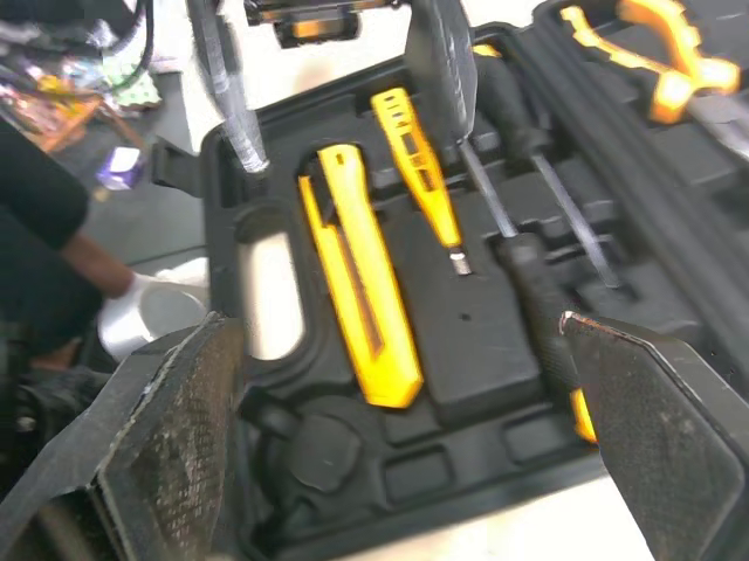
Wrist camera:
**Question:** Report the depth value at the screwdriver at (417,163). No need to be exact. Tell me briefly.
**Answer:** The screwdriver at (417,163) sits 0.23 meters from the camera.

